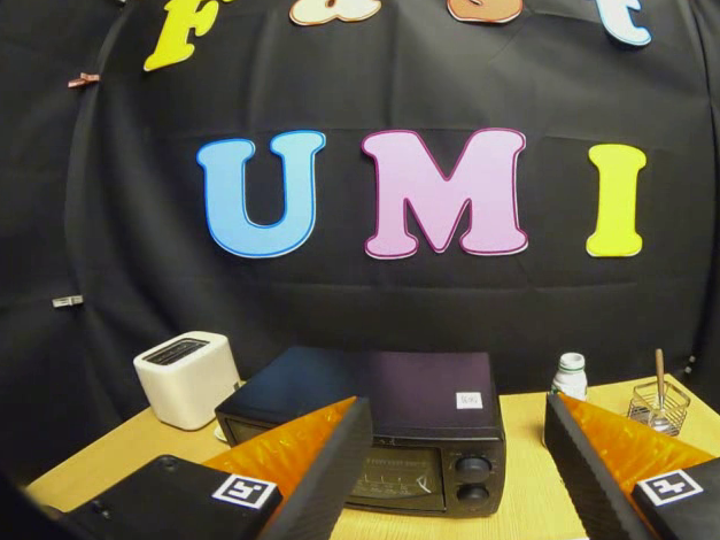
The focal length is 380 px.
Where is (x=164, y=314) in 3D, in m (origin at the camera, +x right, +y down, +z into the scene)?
(-0.544, 0.143, 0.928)

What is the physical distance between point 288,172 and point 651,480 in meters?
0.871

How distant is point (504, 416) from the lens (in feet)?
2.012

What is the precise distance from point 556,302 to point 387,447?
0.629 m

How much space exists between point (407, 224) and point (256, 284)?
1.284 feet

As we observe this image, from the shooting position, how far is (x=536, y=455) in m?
0.477

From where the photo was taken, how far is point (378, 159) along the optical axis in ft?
2.624

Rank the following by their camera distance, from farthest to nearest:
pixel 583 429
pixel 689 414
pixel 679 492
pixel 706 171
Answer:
pixel 706 171 > pixel 689 414 > pixel 583 429 > pixel 679 492

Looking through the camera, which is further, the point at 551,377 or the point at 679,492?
the point at 551,377

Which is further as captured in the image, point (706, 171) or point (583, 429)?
point (706, 171)

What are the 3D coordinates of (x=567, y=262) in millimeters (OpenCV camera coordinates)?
(473, -15, 770)

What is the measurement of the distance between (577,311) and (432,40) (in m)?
0.841

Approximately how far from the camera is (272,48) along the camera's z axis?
796 mm

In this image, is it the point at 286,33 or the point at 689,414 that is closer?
the point at 689,414

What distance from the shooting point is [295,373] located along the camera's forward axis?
520 mm

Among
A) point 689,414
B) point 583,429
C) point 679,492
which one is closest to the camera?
point 679,492

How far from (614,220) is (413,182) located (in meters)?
0.496

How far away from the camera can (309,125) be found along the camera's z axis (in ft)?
2.669

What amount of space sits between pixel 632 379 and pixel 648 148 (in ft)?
2.382

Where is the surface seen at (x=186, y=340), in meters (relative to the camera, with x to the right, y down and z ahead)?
(-0.383, 0.174, 0.741)

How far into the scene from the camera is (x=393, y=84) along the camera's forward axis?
0.769 meters

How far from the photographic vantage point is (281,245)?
861 millimetres

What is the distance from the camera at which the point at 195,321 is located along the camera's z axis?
0.924 metres
